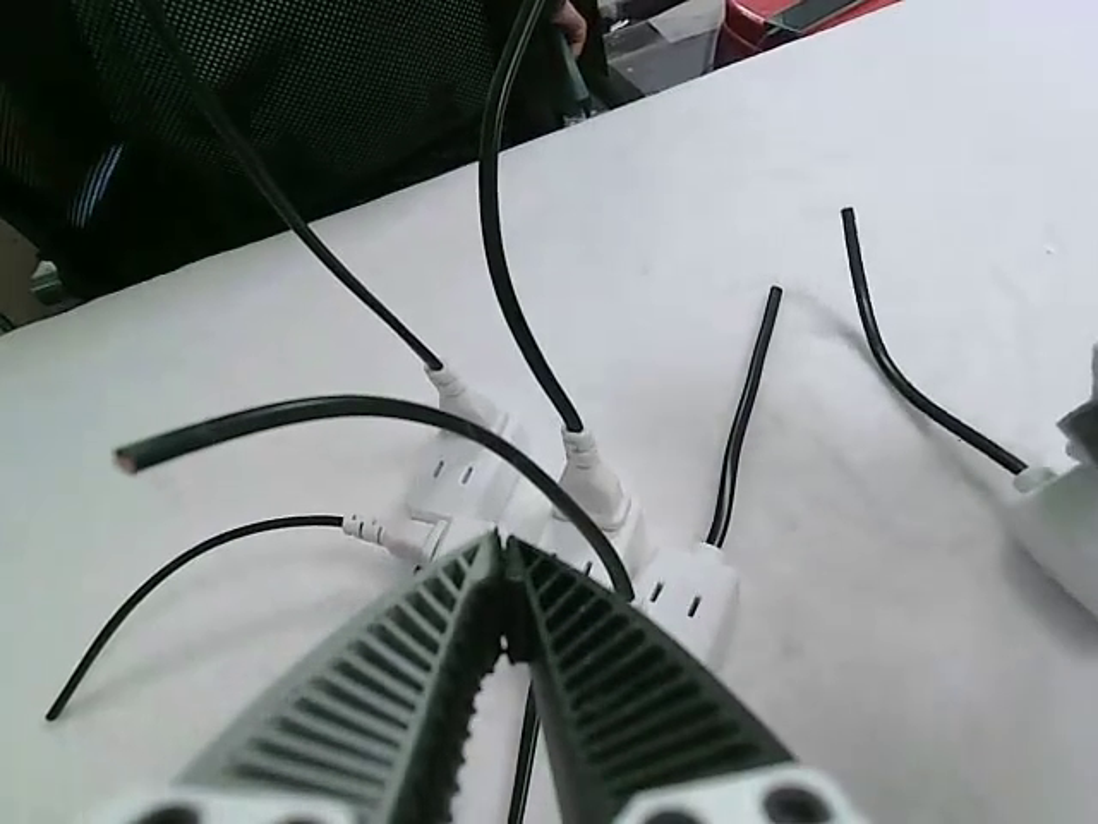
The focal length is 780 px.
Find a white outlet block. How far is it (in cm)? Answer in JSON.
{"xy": [464, 481], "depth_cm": 24.1}
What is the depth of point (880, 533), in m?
0.22
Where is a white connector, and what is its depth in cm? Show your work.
Position in the image: (688, 591)
Edges: (654, 558), (733, 624)
Apparent size = √((733 - 654)² + (624 - 558)²) = 103 px
Physical size ≈ 2.7 cm
Depth = focal length × physical size / apparent size = 780 × 2.7 / 103 = 20.4 cm
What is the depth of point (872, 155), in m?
0.31
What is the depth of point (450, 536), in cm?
22.4
